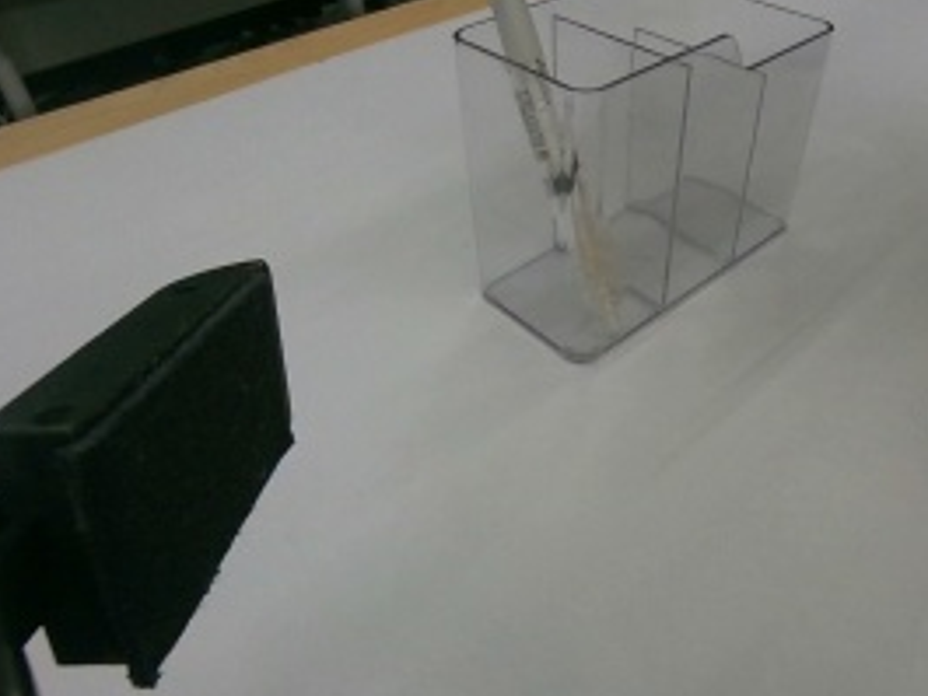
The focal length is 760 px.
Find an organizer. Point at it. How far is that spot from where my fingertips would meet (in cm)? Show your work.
Where the fingertips would meet: pixel (624, 346), depth ~ 11.2 cm
Organizer: pixel (684, 75), depth ~ 22.0 cm
Ahead = object depth - fingertip depth = 22.0 - 11.2 = 10.8 cm
Right of the fingertips ~ 2.7 cm
Down from the fingertips ~ -7.7 cm
Straight-line distance = sqrt(ahead**2 + right**2 + down**2) = sqrt(10.8**2 + 2.7**2 + (-7.7)**2) = 13.5 cm
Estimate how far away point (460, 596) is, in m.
0.20
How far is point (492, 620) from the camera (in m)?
0.20
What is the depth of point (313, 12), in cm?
212.2
